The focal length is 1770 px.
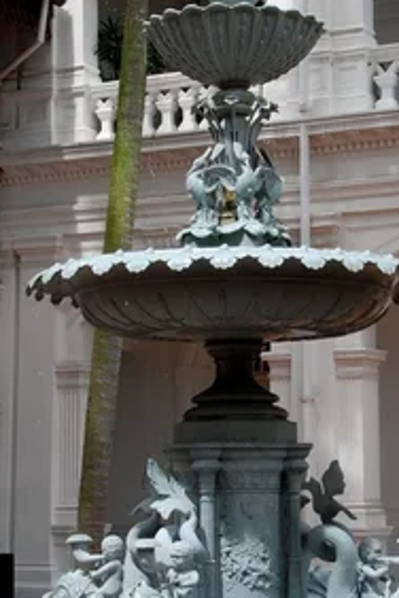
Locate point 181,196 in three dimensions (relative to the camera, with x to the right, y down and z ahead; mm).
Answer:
(-185, -1054, 18174)

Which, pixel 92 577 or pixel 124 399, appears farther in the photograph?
pixel 124 399

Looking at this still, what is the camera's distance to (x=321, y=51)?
691 inches

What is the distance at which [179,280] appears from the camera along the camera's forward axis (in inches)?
327

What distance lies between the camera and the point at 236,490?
8759mm

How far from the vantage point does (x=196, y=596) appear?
8421mm

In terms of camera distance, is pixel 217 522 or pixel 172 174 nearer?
pixel 217 522

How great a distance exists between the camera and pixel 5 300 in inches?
760

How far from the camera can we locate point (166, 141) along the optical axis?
1824cm

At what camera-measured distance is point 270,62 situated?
8.97 meters

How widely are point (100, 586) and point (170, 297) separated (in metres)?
1.54

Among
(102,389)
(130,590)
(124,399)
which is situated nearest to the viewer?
(130,590)

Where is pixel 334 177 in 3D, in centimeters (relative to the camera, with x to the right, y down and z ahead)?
(133, -120, 1745)

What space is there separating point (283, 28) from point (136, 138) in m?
5.50

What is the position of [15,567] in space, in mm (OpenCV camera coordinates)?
(-1944, 2844, 18841)

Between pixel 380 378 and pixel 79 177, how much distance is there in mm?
4048

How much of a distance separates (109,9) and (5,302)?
13.8 feet

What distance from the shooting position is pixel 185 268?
8.10m

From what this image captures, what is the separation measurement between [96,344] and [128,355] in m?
7.56

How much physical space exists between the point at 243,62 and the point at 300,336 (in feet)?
5.21

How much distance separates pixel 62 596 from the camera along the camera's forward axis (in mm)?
8940

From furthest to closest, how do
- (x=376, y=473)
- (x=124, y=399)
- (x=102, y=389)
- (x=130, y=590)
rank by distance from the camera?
(x=124, y=399), (x=376, y=473), (x=102, y=389), (x=130, y=590)
